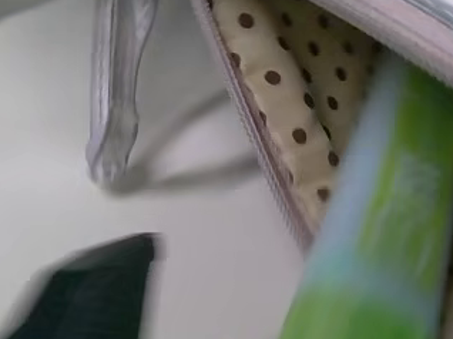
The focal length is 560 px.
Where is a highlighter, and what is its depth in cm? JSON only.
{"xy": [366, 314], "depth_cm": 8.9}
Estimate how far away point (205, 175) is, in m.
0.17
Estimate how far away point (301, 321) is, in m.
0.09
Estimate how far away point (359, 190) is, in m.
0.10
